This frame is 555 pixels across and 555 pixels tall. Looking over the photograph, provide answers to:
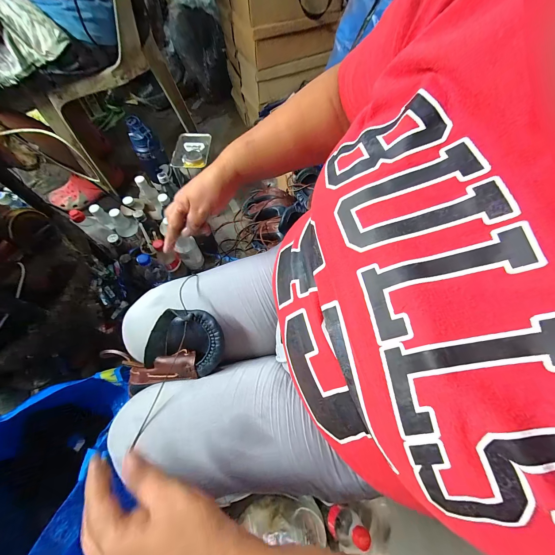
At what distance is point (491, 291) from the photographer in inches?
4.90

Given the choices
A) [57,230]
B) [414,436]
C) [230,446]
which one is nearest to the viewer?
[414,436]

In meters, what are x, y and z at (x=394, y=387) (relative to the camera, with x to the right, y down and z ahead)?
(0.064, 0.061, 0.138)

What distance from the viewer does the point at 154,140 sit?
2.511 ft

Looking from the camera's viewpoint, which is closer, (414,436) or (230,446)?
(414,436)

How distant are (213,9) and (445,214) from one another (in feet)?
4.700

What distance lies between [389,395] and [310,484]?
0.218 meters

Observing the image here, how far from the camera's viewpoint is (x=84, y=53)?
24.78 inches

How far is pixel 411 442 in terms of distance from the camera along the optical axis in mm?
131

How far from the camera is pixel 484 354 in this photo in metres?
0.120

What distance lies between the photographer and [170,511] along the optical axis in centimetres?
19.2

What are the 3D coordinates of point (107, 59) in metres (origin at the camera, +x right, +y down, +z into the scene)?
(-0.457, -0.586, 0.675)

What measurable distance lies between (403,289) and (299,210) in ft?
1.858

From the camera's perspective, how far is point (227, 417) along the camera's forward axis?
0.285 m

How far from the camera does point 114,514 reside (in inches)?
7.50

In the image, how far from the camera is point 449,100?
0.141 m

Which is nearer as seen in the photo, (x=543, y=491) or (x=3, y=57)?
(x=543, y=491)

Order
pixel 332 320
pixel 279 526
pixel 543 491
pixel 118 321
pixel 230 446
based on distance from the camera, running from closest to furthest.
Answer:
pixel 543 491
pixel 332 320
pixel 230 446
pixel 279 526
pixel 118 321

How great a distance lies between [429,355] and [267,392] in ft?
0.718

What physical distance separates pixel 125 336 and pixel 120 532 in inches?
9.26

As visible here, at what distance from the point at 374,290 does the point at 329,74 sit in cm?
29.1

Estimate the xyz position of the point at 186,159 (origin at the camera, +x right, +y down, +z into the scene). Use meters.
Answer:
(-0.279, -0.363, 0.771)
